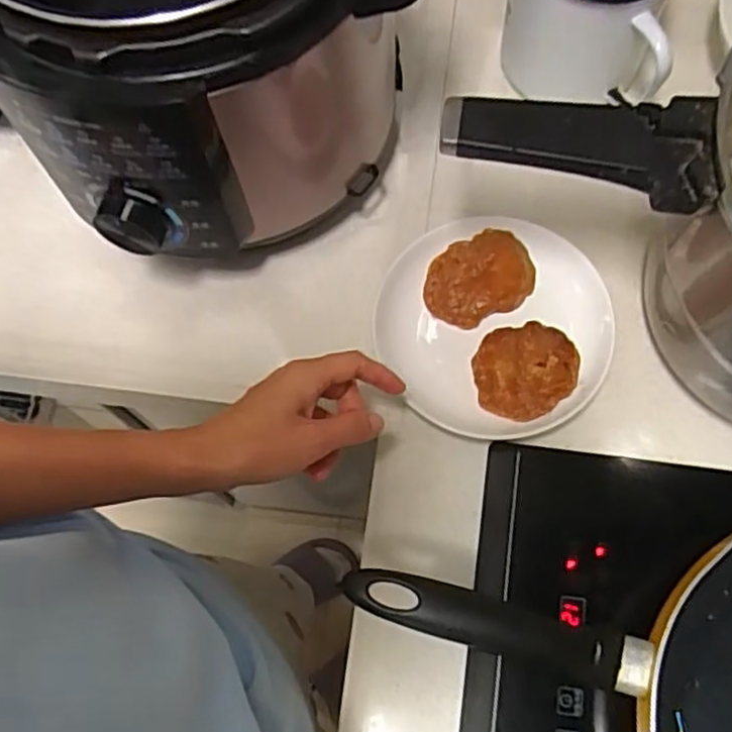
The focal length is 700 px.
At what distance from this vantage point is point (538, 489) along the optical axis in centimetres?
48.8

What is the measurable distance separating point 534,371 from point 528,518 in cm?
10.6

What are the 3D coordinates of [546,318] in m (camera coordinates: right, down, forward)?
(0.136, -0.033, 0.524)

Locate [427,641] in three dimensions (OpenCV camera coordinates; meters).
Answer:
(0.042, 0.186, 0.450)

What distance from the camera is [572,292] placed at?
0.518 m

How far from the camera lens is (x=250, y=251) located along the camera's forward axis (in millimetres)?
571

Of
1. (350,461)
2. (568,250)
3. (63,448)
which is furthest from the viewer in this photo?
(350,461)

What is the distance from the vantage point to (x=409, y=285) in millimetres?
541

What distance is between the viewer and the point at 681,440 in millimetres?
495

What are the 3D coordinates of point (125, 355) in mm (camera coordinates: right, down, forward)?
(-184, -5, 554)

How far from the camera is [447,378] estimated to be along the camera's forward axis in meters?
0.517

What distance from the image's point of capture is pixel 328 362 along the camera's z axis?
0.430 meters

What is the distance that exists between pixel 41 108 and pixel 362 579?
1.020 ft

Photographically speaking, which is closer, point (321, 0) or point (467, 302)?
point (321, 0)

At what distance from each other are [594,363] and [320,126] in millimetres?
325

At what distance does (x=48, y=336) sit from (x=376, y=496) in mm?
281

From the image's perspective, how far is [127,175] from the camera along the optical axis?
1.441ft

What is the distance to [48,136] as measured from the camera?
0.428 m

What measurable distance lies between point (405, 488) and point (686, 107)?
11.57 inches

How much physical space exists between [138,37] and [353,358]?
7.96 inches

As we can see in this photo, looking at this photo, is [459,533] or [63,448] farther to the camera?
[459,533]

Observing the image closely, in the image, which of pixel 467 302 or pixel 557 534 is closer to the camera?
pixel 557 534

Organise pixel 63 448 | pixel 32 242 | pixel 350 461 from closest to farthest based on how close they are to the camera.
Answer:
pixel 63 448 → pixel 32 242 → pixel 350 461
